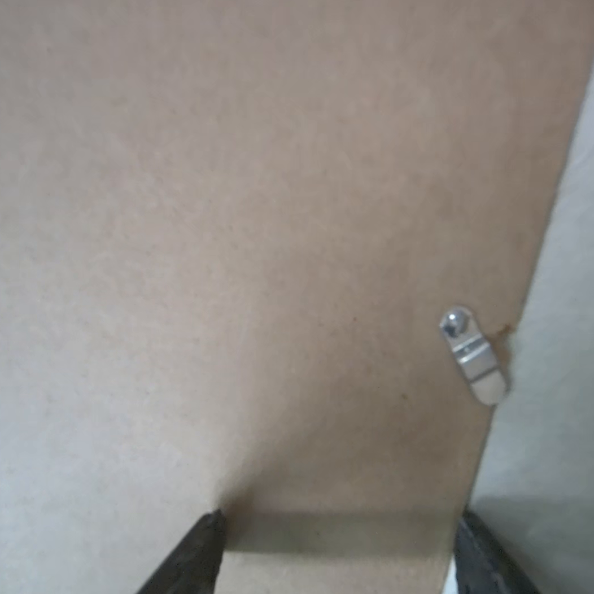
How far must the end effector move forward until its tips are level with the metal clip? 0.013 meters
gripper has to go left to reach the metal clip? no
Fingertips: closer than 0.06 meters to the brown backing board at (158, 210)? no
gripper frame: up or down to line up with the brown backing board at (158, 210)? up
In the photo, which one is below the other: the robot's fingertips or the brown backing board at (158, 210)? the robot's fingertips
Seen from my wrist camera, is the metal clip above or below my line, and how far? 0.044 meters up
